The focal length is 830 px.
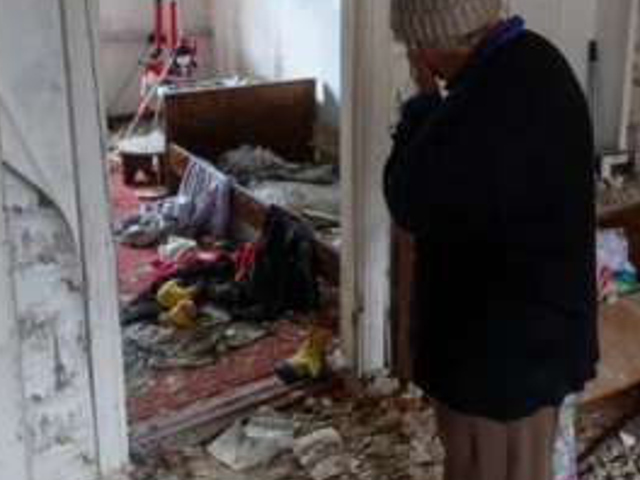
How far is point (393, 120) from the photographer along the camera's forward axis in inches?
109

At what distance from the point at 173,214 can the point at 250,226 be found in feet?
1.66

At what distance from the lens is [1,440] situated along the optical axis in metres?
1.85

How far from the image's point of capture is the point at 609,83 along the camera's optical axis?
10.1 feet

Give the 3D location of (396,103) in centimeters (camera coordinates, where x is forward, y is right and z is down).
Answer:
(276, 26, -46)

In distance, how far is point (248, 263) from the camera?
3884 mm

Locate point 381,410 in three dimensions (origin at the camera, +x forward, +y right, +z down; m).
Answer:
(2.86, 0.22, 0.57)

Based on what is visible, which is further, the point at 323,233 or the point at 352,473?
the point at 323,233

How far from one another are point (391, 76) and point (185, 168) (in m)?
2.37

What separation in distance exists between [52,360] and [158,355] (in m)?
0.91

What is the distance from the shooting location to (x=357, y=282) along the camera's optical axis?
2967mm

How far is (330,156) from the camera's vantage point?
528 centimetres

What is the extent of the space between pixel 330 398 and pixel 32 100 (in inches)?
54.4

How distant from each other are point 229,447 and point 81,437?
0.43m

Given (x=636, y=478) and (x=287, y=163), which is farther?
(x=287, y=163)

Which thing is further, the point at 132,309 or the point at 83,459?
the point at 132,309

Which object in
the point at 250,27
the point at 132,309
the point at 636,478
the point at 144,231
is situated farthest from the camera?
the point at 250,27

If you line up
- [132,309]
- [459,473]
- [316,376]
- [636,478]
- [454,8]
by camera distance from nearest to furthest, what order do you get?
[454,8]
[459,473]
[636,478]
[316,376]
[132,309]

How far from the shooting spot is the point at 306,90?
5.46 m

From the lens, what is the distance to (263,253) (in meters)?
3.74

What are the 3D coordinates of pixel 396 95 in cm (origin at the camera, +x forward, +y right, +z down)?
(275, 26, -48)

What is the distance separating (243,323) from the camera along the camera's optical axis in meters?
3.59

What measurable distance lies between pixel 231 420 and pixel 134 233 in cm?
186
